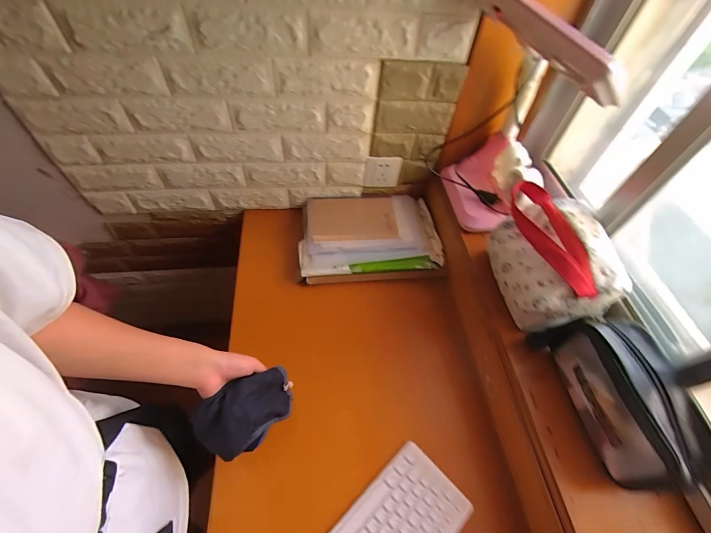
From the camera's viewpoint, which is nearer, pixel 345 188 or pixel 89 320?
pixel 89 320

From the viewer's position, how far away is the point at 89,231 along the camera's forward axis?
0.886 metres

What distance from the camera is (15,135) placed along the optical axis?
68.0 cm

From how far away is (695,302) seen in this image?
48.0cm

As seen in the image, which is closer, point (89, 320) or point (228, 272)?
point (89, 320)

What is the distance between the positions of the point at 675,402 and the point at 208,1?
88.5 cm

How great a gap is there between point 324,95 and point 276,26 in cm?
13.7

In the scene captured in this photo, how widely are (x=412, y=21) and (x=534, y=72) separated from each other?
23.3cm

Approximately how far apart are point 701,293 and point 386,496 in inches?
22.06

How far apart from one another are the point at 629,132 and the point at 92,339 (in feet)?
3.711

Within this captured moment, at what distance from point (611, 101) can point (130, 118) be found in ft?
2.670

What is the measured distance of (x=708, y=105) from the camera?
40.7cm

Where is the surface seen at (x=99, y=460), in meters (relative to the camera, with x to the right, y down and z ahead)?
(-0.232, 0.175, 0.299)

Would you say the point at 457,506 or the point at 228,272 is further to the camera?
the point at 228,272

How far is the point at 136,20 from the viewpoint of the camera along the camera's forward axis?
20.85 inches

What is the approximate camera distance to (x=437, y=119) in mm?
719

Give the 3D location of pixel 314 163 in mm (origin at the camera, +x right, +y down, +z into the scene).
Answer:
(-98, -247, 793)

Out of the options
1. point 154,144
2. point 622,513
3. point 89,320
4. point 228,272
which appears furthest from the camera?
point 228,272

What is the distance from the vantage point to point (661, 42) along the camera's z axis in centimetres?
64.2

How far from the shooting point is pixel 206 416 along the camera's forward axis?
46.4cm

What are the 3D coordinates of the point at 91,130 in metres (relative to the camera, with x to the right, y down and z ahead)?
(-0.539, -0.277, 0.676)

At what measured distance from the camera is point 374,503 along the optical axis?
1.704 ft

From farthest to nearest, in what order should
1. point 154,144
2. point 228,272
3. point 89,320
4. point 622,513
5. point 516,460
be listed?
1. point 228,272
2. point 154,144
3. point 516,460
4. point 622,513
5. point 89,320
